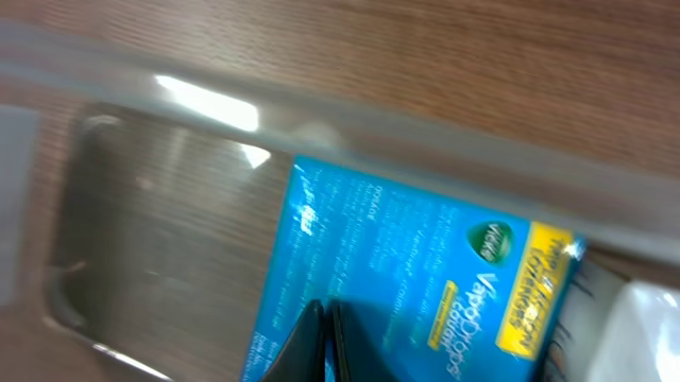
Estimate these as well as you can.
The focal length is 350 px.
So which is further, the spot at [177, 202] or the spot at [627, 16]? the spot at [177, 202]
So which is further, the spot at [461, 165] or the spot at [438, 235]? the spot at [461, 165]
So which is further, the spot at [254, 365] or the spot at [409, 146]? the spot at [409, 146]
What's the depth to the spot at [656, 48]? 0.109 metres
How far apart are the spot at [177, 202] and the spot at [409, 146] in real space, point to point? 0.100 metres
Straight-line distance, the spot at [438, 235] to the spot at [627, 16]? 0.097 metres
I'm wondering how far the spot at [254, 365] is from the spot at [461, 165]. 0.095 metres
